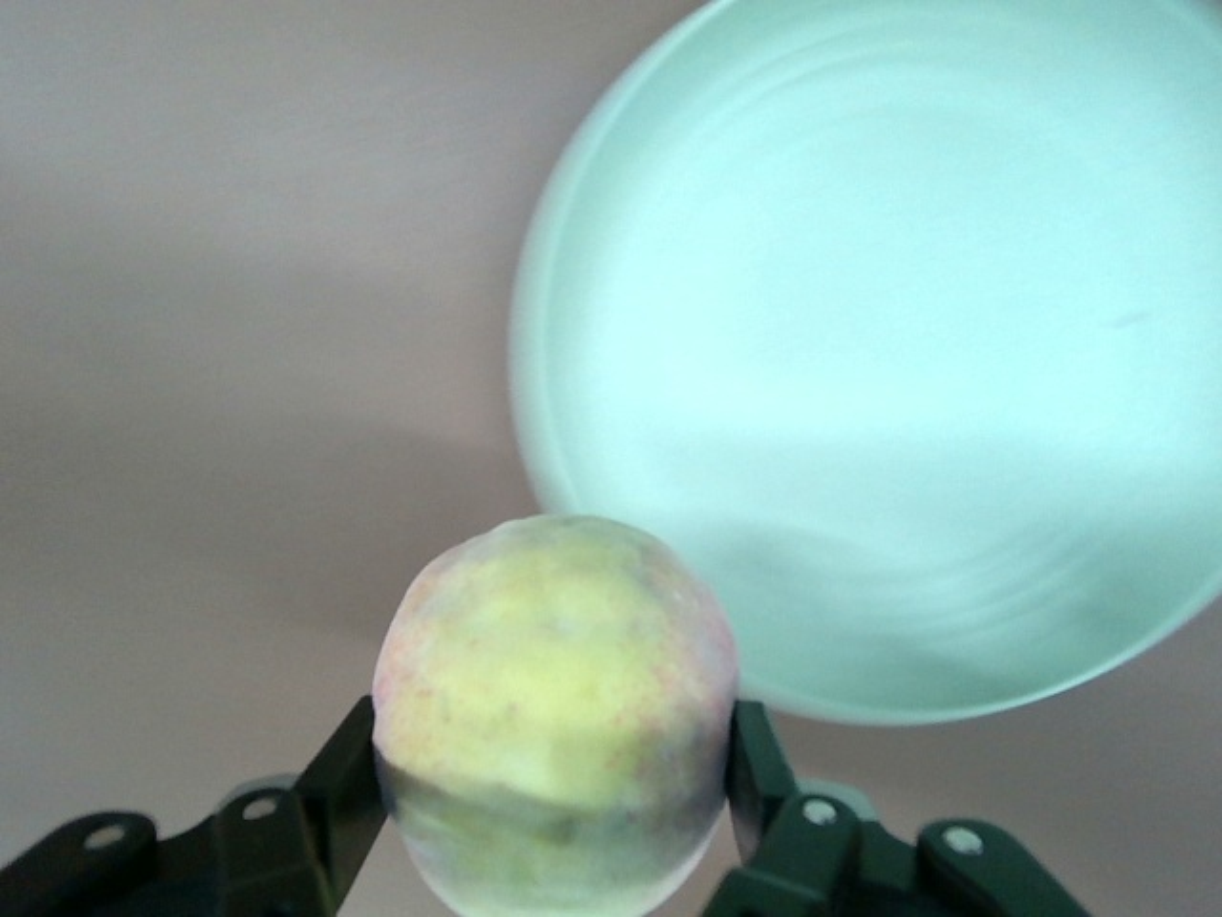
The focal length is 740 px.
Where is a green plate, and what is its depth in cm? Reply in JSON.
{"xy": [898, 383], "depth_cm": 23.7}
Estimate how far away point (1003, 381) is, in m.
0.233
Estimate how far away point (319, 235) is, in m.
0.254
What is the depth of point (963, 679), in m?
0.238
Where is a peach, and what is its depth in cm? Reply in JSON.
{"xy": [556, 709], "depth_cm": 11.8}
